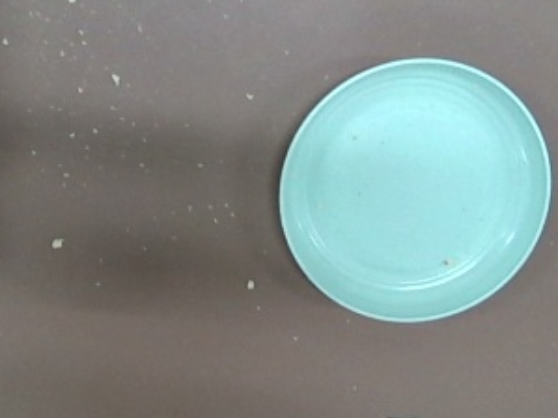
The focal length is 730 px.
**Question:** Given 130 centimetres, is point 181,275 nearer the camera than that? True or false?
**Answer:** True.

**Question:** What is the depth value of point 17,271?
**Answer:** About 55.1 centimetres.

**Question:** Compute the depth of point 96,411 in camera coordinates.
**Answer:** About 59.1 centimetres.

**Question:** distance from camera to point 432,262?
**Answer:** 57.1 centimetres or so.

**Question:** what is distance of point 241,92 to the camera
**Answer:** Looks like 52.7 centimetres.

